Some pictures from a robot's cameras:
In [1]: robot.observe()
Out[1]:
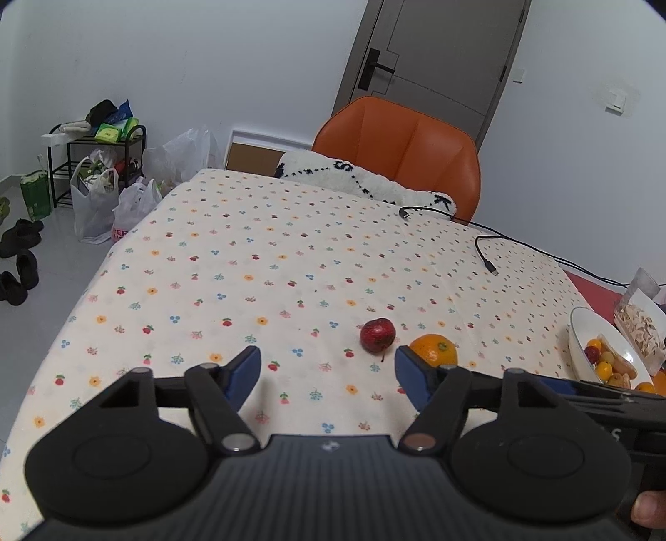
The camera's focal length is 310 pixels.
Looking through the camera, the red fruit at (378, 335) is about 0.213 m away.
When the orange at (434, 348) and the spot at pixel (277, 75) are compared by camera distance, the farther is the spot at pixel (277, 75).
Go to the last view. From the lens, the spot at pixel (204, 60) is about 1.191 m away.
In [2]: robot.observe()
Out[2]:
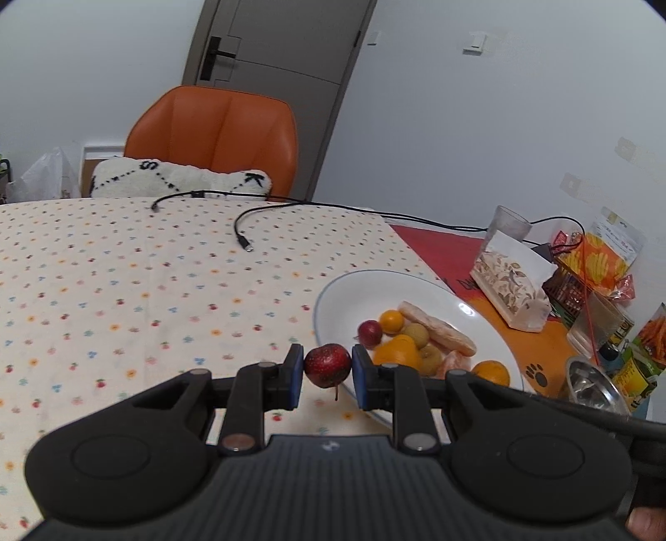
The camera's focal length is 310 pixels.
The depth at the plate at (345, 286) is 0.290 m.
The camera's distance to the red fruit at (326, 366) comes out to 0.137 m.
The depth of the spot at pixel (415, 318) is 0.288 m.
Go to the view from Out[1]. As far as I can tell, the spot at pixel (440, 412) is 0.072 m from the camera.
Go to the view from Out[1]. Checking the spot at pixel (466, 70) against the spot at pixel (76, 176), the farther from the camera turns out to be the spot at pixel (466, 70).
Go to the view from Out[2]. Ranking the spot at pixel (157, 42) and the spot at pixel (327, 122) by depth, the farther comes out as the spot at pixel (327, 122).
